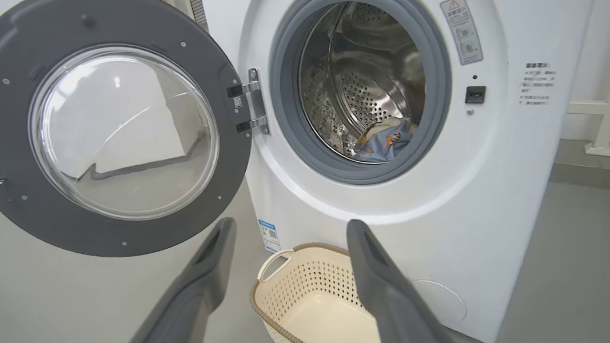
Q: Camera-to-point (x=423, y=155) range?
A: About 435 mm
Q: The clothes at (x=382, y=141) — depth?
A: About 589 mm
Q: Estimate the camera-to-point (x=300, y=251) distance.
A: About 611 mm
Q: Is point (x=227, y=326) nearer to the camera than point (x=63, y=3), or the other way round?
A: Point (x=63, y=3)
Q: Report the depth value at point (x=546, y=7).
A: About 280 mm
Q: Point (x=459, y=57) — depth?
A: About 352 mm
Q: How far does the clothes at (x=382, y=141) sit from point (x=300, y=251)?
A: About 289 mm
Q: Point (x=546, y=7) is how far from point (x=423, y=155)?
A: About 213 mm
